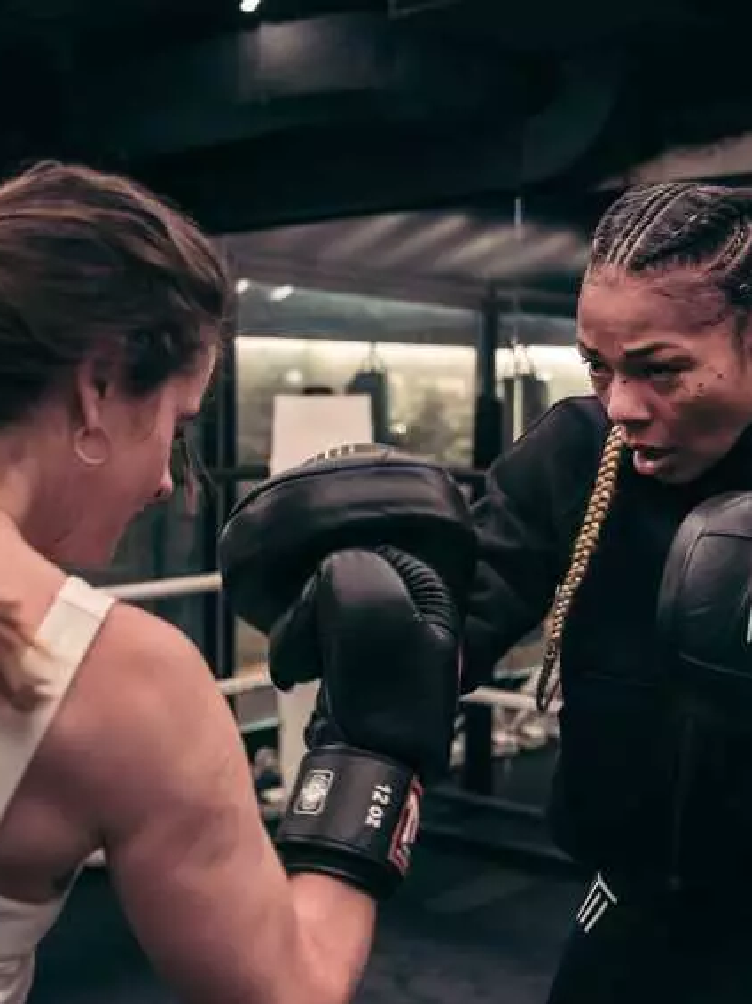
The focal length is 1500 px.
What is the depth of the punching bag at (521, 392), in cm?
450.0
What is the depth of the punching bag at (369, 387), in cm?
517.2
